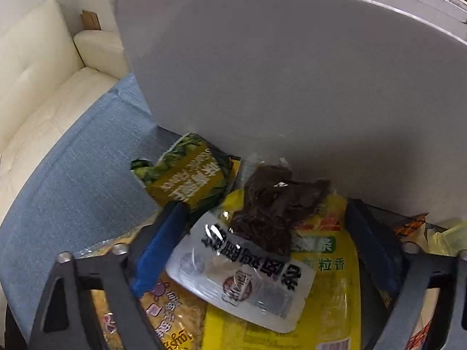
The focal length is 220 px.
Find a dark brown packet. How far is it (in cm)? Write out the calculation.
Pixel: (278, 210)
Opposite edges: (244, 185), (303, 219)
Size in pixels = √((303 − 244)² + (219 − 185)²) = 68 px
Physical size ≈ 3.4 cm
Distance from the camera = focal length × physical size / size in pixels = 220 × 3.4 / 68 = 11.0 cm
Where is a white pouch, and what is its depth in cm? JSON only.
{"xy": [242, 282], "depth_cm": 9.1}
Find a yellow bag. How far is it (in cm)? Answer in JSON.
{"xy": [332, 296], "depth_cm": 8.8}
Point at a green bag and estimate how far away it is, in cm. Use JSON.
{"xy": [184, 174], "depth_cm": 12.1}
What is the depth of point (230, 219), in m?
0.107
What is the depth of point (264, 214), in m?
0.104
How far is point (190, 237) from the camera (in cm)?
10.0
